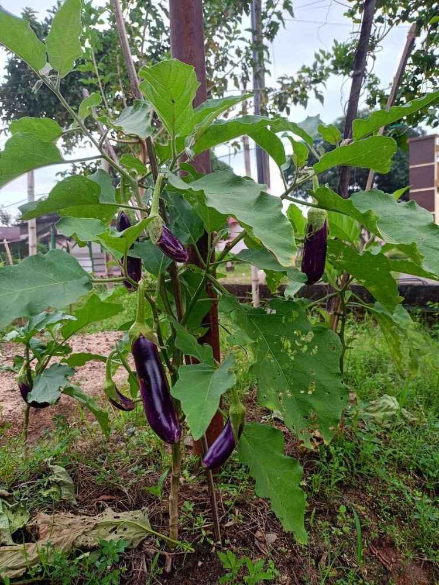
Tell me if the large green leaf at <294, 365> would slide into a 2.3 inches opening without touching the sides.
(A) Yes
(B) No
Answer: B
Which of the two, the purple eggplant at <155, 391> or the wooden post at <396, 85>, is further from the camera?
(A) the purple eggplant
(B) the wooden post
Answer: B
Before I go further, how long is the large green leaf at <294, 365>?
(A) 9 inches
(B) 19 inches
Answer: A
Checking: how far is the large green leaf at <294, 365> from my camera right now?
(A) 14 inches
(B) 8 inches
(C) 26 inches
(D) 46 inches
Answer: C
